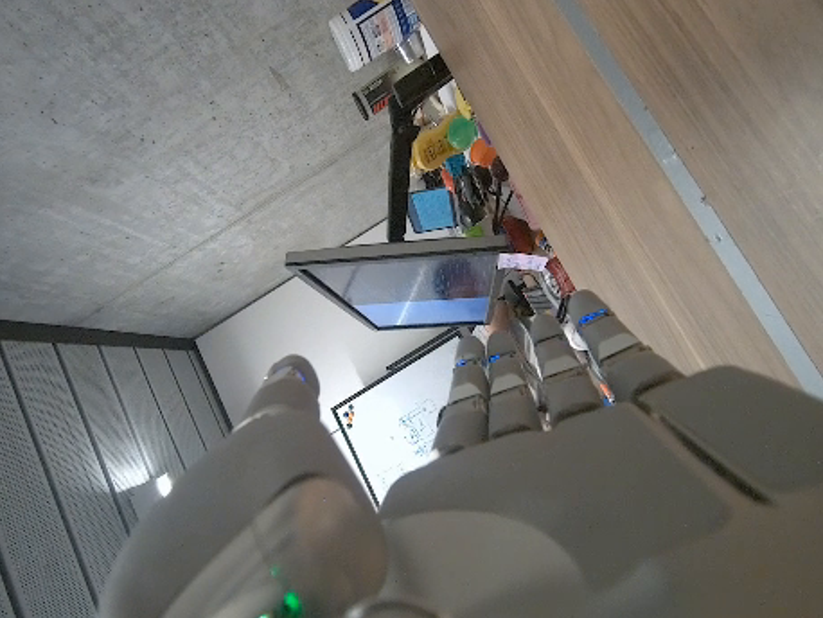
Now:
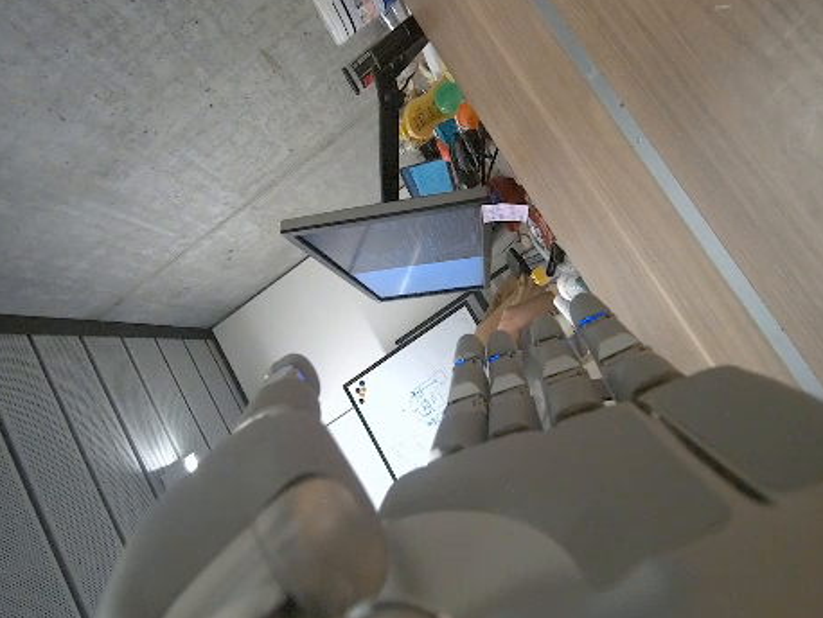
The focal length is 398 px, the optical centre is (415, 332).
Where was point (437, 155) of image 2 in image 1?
[439, 184]
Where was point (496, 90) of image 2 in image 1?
[534, 148]
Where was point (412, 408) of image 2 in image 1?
[400, 436]
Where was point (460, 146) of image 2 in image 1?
[468, 180]
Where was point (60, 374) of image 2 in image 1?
[27, 383]
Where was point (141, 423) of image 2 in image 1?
[112, 438]
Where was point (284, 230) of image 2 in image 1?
[290, 262]
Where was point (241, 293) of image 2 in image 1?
[228, 306]
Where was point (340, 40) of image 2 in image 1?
[354, 66]
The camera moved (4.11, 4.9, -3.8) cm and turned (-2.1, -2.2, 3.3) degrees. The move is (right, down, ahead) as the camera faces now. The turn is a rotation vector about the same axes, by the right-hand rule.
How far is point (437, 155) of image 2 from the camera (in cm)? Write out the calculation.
In image 1: (439, 184)
Lens distortion: small, but non-square pixels can throw off triangulation
Depth by eye ≈ 191.0 cm
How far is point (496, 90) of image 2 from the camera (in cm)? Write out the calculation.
In image 1: (534, 148)
Lens distortion: small, but non-square pixels can throw off triangulation
Depth by eye ≈ 45.6 cm
